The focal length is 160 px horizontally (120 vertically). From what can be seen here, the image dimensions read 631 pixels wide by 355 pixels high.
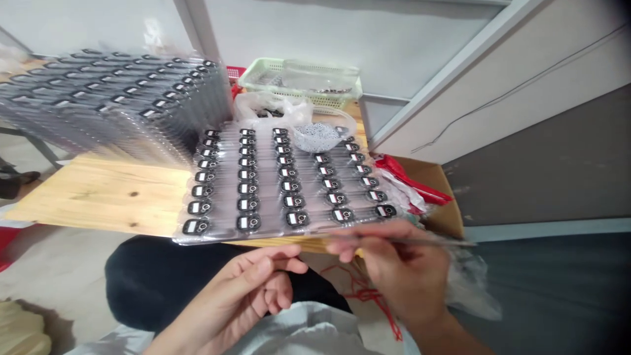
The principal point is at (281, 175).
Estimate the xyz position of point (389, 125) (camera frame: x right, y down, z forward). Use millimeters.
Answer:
(513, -317, 735)

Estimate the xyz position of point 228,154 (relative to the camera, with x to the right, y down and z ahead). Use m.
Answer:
(-0.101, -0.055, 0.297)

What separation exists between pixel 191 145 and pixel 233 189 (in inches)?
6.41

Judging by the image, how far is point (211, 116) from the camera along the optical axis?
0.374 m

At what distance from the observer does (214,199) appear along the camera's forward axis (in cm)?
24.5

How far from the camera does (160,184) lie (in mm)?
350

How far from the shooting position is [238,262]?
0.169m

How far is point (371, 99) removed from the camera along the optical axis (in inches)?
27.00

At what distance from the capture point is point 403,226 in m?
0.127

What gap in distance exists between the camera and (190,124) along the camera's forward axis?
30.3 centimetres

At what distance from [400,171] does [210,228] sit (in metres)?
0.875

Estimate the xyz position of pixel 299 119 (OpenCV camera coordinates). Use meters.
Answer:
(0.045, -0.192, 0.398)

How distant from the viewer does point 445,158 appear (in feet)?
2.745

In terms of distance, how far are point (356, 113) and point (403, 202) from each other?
1.982 feet

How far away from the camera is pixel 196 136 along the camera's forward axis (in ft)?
1.045
